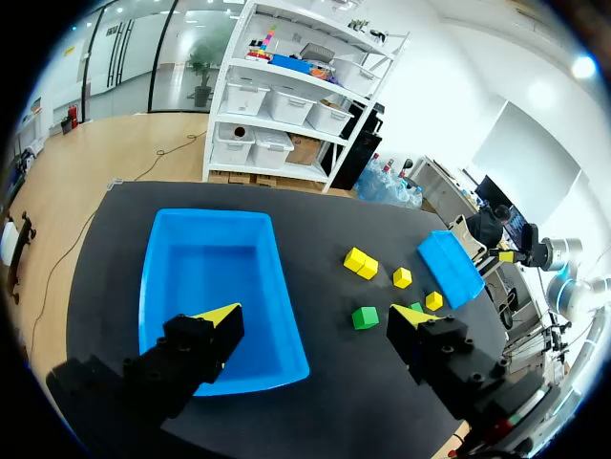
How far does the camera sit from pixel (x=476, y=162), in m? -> 2.362 meters or so.
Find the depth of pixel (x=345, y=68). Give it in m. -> Approximately 1.083 meters.
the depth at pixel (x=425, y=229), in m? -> Around 0.677 meters.
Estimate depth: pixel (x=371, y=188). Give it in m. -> Depth: 1.991 meters.
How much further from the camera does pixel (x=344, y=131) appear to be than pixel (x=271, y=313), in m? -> Estimated 1.339 meters.
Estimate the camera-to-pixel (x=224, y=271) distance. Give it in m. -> Depth: 0.277 meters.
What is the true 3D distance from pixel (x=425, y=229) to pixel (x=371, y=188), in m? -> Approximately 1.400 meters.
